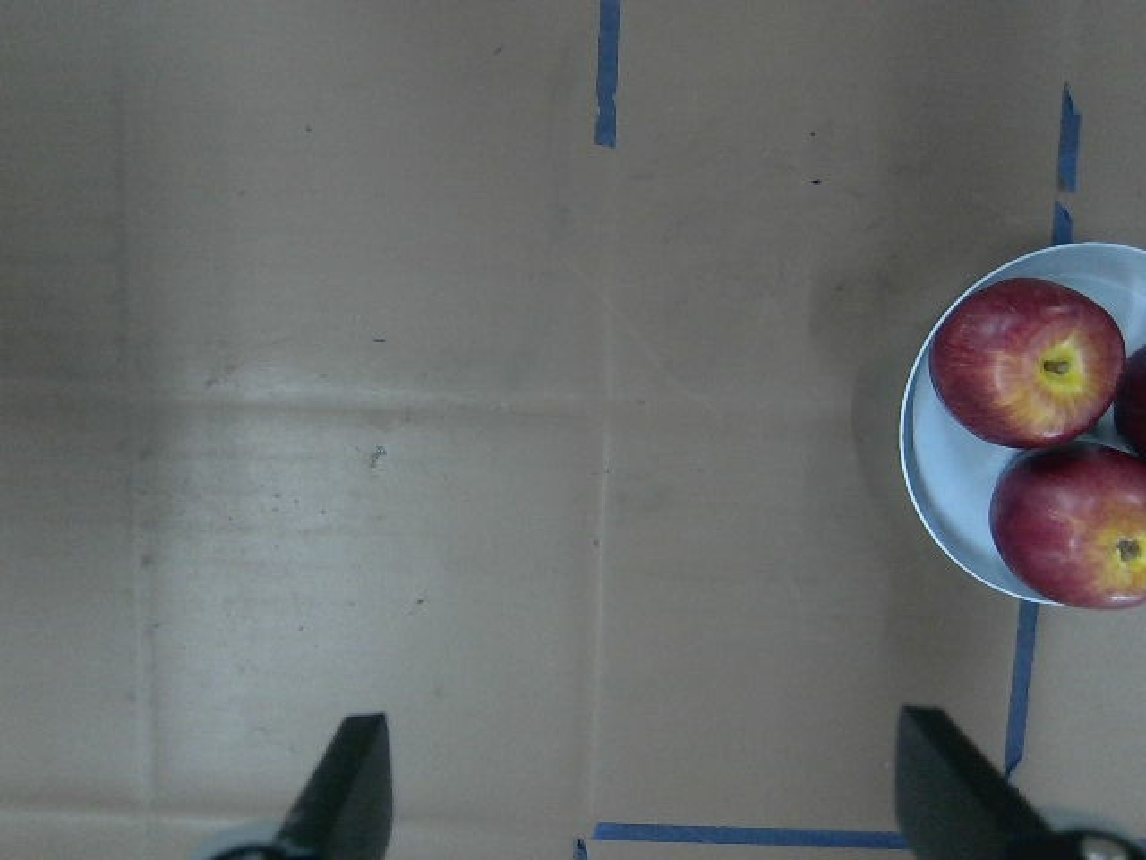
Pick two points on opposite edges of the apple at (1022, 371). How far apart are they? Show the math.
True size ~ 7.5 cm
Edge pixels: (998, 444), (1052, 282)
Size in pixels = sqrt((1052 - 998)**2 + (444 - 282)**2) = 171 px
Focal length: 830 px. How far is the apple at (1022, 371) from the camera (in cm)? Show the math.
Distance = focal length * true size / size in pixels = 830 * 7.5 / 171 = 36.4 cm
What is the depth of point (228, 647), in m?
0.45
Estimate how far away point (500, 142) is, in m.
0.42
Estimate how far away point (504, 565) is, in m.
0.44
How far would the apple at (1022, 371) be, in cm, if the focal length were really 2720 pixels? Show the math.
Distance = focal length * true size / size in pixels = 2720 * 7.5 / 171 = 119.3 cm
